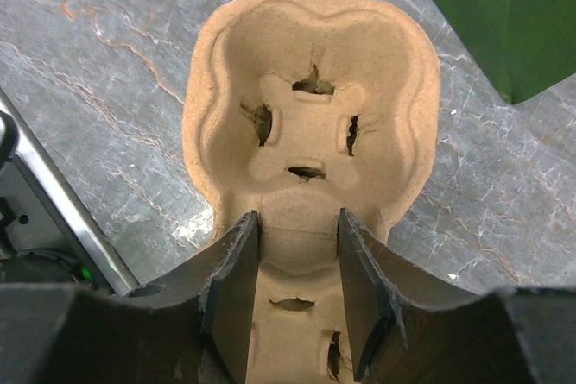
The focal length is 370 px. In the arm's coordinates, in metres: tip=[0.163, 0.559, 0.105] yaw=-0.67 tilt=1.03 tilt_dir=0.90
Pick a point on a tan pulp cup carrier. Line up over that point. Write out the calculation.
Tan pulp cup carrier: pixel (313, 97)
Where the gripper would land: (299, 220)
Offset right in the image ≈ 0.008 m
Offset up in the image ≈ 0.067 m
Image right, in the arm's axes = (cos(yaw), sin(yaw)) = (cos(-0.67), sin(-0.67)) = (0.784, -0.621)
Image up, in the arm's axes = (-sin(yaw), cos(yaw)) = (0.621, 0.784)
Move = offset right × image right + offset up × image up = 0.008 × (0.784, -0.621) + 0.067 × (0.621, 0.784) = (0.048, 0.048) m
New position = tip + move = (0.163, 0.559) + (0.048, 0.048) = (0.211, 0.607) m
Length of the move = √(0.048² + 0.048²) = 0.068 m
Lined up already (within 0.02 m)? 0.068 ≥ 0.02, so no
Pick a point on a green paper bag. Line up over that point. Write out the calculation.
Green paper bag: pixel (540, 21)
Where the gripper would land: (299, 220)
Offset right in the image ≈ 0.122 m
Offset up in the image ≈ 0.102 m
Image right, in the arm's axes = (cos(yaw), sin(yaw)) = (cos(-0.67), sin(-0.67)) = (0.784, -0.621)
Image up, in the arm's axes = (-sin(yaw), cos(yaw)) = (0.621, 0.784)
Move = offset right × image right + offset up × image up = 0.122 × (0.784, -0.621) + 0.102 × (0.621, 0.784) = (0.159, 0.004) m
New position = tip + move = (0.163, 0.559) + (0.159, 0.004) = (0.322, 0.563) m
Length of the move = √(0.159² + 0.004²) = 0.159 m
Lined up already (within 0.02 m)? 0.159 ≥ 0.02, so no
